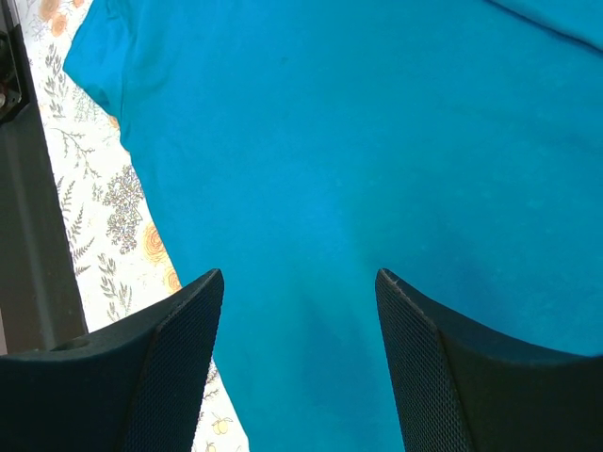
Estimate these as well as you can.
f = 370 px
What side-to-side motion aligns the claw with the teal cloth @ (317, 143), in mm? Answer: 12 mm to the right
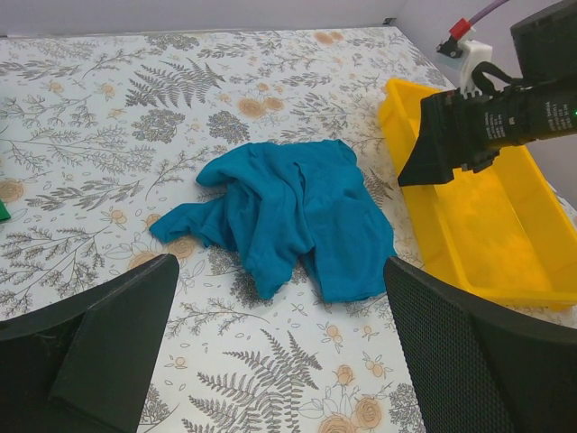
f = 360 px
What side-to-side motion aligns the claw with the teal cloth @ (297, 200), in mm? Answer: 17 mm to the right
